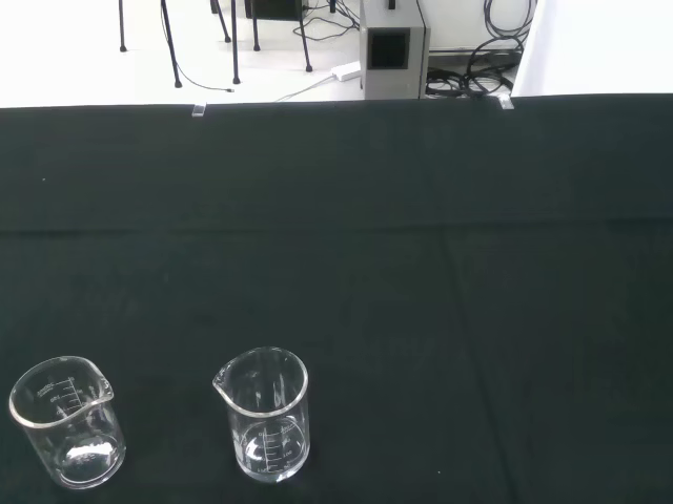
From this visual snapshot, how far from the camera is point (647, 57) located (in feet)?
5.414

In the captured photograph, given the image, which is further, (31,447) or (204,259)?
(204,259)

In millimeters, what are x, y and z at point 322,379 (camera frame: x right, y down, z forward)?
(-17, 123, 620)

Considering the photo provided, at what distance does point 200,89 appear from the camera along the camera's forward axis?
268.8 centimetres

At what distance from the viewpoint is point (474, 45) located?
104.75 inches

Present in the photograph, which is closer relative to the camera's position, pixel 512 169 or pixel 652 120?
pixel 512 169

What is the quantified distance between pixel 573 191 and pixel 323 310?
1.314ft

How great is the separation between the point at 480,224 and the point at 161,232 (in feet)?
1.302

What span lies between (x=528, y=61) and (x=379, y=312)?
1.763 metres

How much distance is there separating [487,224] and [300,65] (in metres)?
2.228

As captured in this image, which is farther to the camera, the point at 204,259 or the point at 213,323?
the point at 204,259

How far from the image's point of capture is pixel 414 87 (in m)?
2.387

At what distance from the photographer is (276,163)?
0.915m

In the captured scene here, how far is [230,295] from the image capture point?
708mm

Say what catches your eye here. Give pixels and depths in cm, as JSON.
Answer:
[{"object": "grey box", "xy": [393, 47], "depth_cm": 229.6}]

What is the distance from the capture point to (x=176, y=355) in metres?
0.643

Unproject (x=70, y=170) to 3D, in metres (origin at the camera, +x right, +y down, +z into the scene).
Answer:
(-0.371, -0.114, 0.895)

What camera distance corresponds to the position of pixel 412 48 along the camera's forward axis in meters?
2.297
